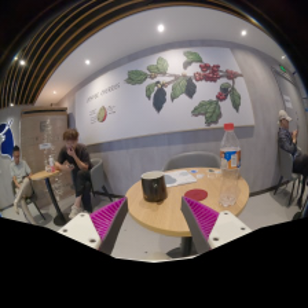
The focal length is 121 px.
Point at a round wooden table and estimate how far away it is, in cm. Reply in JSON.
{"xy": [154, 209], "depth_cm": 38.0}
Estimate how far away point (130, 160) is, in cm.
183.4
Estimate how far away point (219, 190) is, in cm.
41.6
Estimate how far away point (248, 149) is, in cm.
124.5
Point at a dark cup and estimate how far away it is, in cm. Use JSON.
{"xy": [153, 187], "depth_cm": 41.6}
